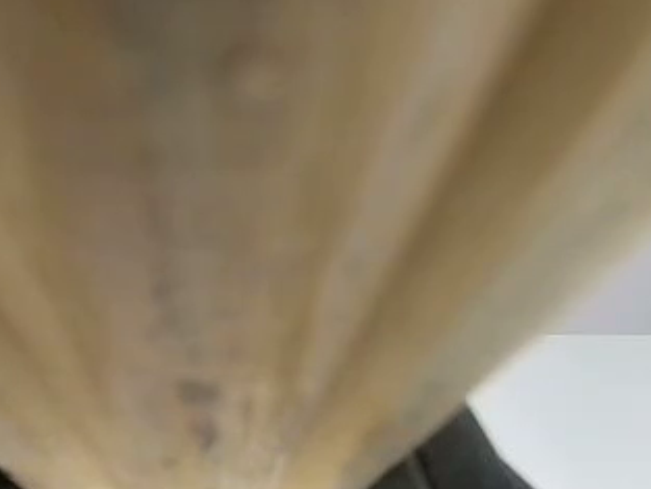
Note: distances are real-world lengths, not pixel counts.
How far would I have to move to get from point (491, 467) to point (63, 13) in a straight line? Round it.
around 6 centimeters
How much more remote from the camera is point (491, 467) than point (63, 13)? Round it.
around 3 centimeters
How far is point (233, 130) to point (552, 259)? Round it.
around 3 centimeters
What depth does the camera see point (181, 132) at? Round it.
around 4 centimeters
